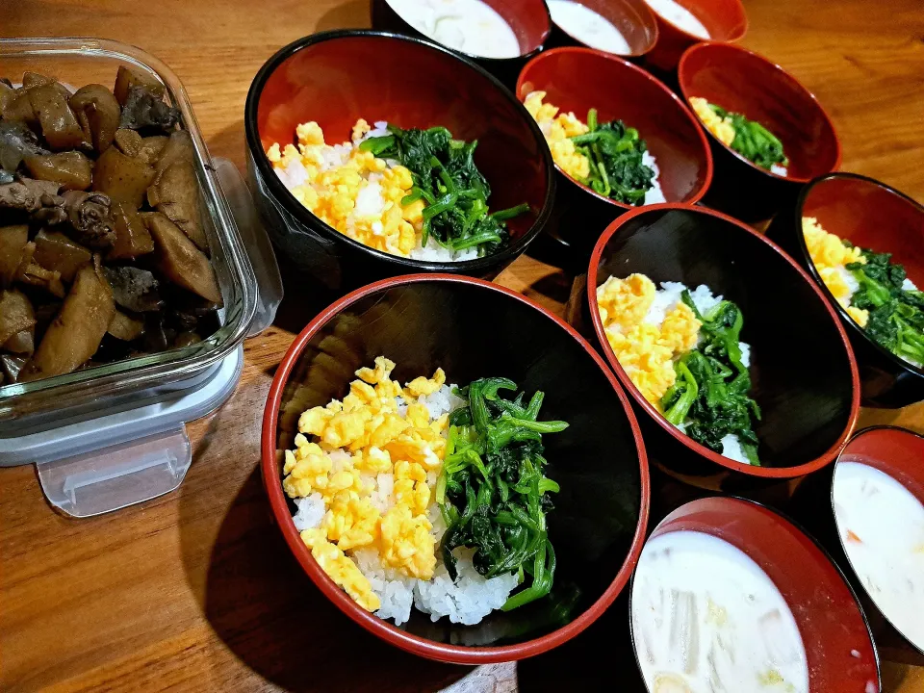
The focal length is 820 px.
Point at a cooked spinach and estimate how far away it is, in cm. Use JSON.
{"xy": [500, 488], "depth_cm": 27.0}
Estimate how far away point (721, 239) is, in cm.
36.8
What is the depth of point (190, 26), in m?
0.37
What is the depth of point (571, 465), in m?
0.29
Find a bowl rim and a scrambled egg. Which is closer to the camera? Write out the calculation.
Bowl rim: pixel (341, 595), depth ≈ 21.4 cm
Scrambled egg: pixel (358, 472), depth ≈ 26.6 cm
Compare the depths: 21.4 < 26.6
Closer to the camera: bowl rim
